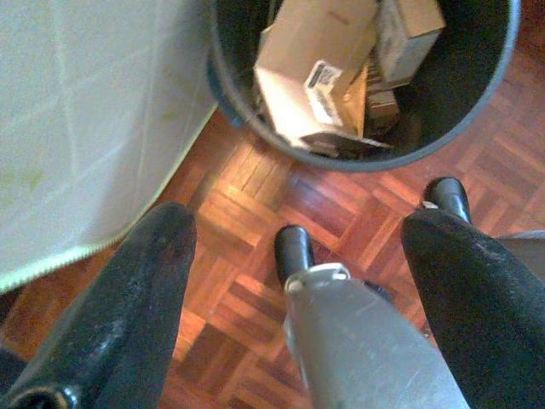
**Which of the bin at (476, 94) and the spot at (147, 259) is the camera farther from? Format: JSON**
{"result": "bin at (476, 94)"}

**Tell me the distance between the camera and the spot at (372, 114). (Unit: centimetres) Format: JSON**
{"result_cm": 48.3}

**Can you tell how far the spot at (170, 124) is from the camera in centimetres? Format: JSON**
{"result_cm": 47.5}

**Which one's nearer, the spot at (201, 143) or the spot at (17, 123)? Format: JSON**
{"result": "spot at (17, 123)"}

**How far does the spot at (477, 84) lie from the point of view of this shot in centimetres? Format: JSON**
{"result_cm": 33.8}

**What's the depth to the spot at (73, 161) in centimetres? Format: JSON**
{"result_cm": 33.4}

